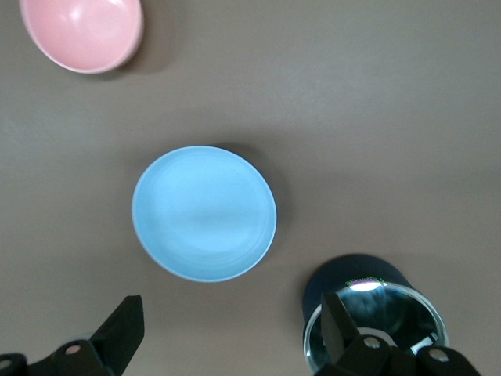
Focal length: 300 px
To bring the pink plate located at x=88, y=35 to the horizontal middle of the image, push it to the right.
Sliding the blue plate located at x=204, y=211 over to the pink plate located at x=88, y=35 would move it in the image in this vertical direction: up.
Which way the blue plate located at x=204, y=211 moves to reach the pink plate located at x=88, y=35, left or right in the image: left.
